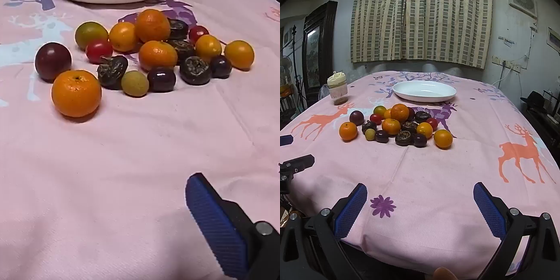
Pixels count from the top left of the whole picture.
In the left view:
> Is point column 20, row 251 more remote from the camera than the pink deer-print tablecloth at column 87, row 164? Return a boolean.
False
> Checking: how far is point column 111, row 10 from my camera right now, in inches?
Roughly 14.6 inches.
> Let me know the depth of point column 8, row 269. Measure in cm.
Roughly 12.6 centimetres.
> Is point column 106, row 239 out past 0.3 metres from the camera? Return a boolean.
False
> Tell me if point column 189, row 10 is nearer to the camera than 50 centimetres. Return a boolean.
True
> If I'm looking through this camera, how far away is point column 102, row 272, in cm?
Roughly 12.9 centimetres.
